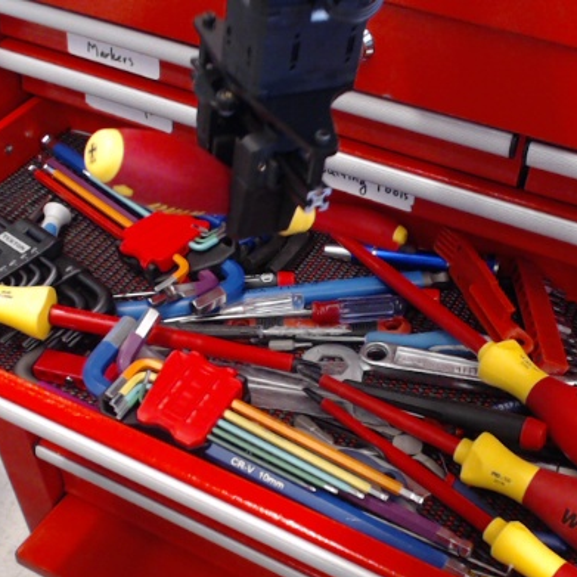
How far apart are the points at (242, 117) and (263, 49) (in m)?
0.040
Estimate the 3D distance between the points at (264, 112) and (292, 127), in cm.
1.4
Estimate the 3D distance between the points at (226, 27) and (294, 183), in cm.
6.2
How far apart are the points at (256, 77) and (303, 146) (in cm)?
3.3
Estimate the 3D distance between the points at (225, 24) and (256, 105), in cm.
3.3
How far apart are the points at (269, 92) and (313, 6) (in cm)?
3.4
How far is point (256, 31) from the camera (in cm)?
30.6
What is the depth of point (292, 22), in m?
0.309
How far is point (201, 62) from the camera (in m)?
0.371
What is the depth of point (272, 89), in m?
0.324
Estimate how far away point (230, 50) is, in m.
0.326
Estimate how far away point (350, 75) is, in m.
0.338
